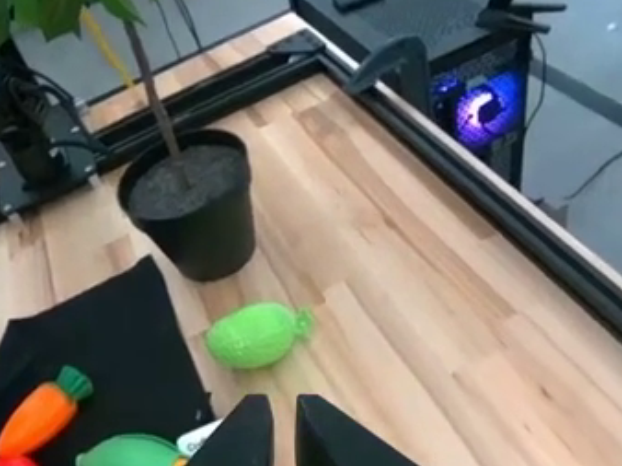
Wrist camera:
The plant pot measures 0.10 m across.
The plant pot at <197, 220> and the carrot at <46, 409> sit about 0.19 m from each other.
